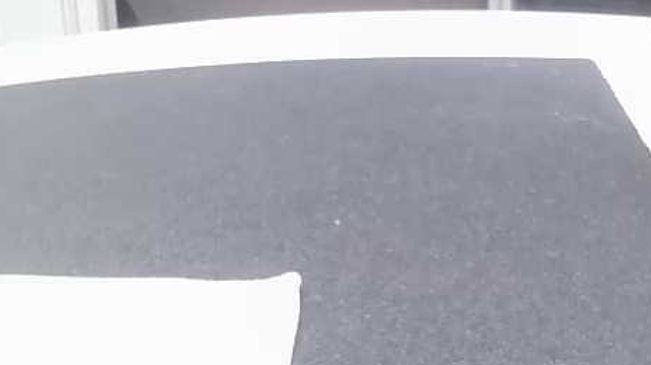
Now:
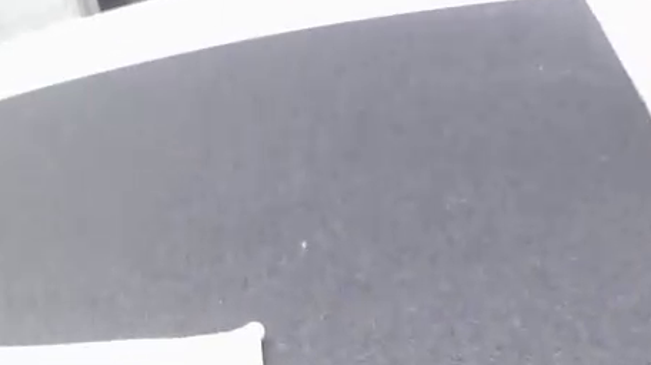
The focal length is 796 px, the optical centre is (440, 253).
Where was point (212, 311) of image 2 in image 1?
[247, 263]
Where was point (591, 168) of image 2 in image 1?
[601, 191]
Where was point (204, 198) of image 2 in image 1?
[241, 178]
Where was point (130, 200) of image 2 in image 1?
[166, 172]
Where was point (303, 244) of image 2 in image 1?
[336, 222]
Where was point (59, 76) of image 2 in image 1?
[90, 70]
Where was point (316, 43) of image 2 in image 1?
[346, 71]
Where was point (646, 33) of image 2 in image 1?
[650, 98]
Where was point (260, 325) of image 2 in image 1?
[298, 275]
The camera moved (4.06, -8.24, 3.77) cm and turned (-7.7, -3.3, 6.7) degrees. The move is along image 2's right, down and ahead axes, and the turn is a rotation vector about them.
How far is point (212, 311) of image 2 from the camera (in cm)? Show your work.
Match in image 1: (247, 263)
Lens distortion: too large to triangulate
Depth by eye ≈ 45.7 cm
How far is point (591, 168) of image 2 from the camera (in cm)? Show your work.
Match in image 1: (601, 191)
Lens distortion: small
Without the rotation = (601, 191) rotated by (7.7, 3.3, -6.7) degrees = (638, 58)
Disparity in y = 58 − 168 = -110 px
Pixels from centre = 58 − 253 = -195 px
Depth = (focal length × move down − pixels from centre × move ahead) / disparity = (796 × (-8.24) − (-195) × 3.77) / (-110) = (-6559.04 − (-735.15)) / (-110) = -5823.89 / (-110) = 52.9 cm
